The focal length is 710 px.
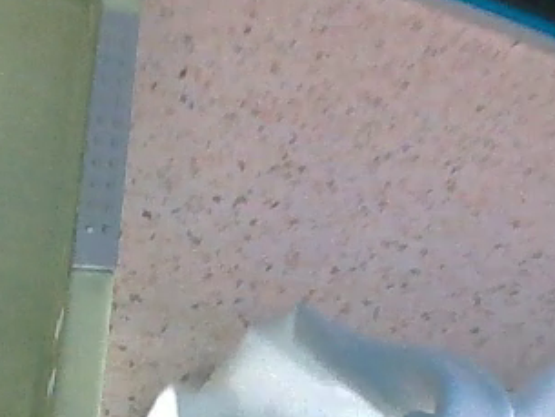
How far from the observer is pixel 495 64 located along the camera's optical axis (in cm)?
35.8

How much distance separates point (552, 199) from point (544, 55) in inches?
3.31

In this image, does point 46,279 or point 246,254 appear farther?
point 246,254

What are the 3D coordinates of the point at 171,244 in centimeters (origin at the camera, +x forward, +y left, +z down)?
(28.5, 4.0, 1.4)

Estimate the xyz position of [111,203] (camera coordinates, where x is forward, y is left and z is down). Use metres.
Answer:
(0.200, 0.044, -0.001)

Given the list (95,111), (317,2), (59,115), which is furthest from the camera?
(317,2)

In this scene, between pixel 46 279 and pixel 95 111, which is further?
pixel 46 279

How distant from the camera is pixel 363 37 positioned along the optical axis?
0.341m

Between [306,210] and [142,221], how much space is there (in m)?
0.067

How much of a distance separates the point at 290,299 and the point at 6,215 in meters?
0.109

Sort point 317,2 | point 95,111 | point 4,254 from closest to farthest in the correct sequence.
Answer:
1. point 95,111
2. point 4,254
3. point 317,2

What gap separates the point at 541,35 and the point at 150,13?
0.683 ft

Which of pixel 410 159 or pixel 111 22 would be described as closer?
pixel 111 22

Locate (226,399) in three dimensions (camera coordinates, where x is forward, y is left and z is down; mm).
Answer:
(264, 18, 70)

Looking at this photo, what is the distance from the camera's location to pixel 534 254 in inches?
12.89

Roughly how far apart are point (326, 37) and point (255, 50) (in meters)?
0.036

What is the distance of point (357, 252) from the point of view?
304 millimetres

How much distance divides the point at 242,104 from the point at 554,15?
19.8cm

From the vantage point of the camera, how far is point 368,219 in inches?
12.23

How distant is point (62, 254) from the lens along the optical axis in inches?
10.72

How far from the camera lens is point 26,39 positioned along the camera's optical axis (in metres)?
0.295

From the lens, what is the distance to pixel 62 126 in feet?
0.943

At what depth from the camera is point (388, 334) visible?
0.296 meters
